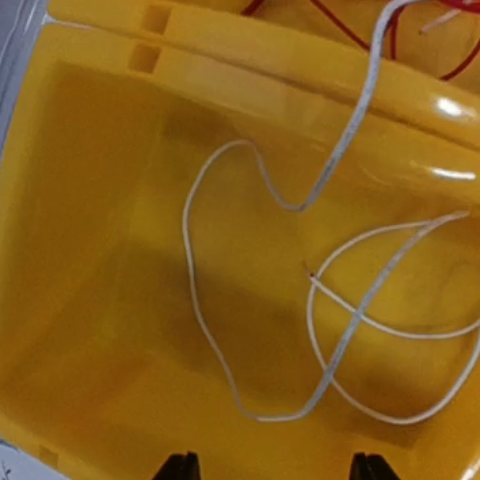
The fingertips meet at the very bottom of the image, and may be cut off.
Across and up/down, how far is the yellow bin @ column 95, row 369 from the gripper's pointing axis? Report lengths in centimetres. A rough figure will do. 7 centimetres to the left, 3 centimetres down
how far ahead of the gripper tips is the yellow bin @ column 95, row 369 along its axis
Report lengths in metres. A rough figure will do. roughly 0.06 metres
